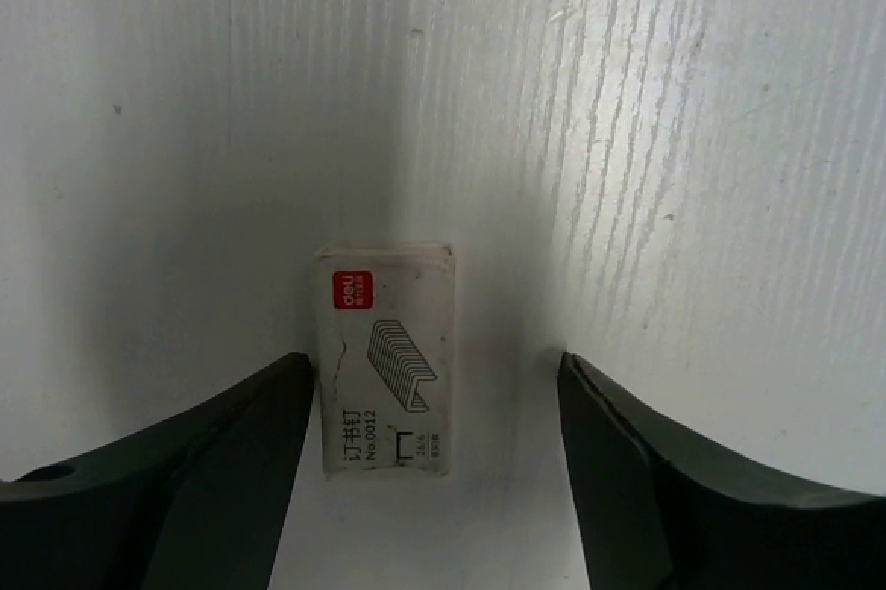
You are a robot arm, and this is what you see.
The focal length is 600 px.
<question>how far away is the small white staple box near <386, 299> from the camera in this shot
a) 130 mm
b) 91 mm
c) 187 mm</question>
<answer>a</answer>
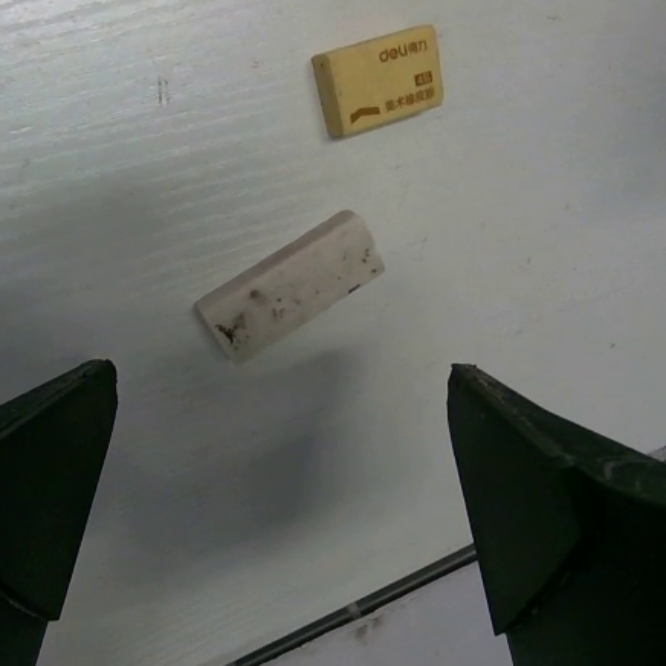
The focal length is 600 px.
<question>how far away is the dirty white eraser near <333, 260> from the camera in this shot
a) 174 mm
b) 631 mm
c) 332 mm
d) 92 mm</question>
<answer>a</answer>
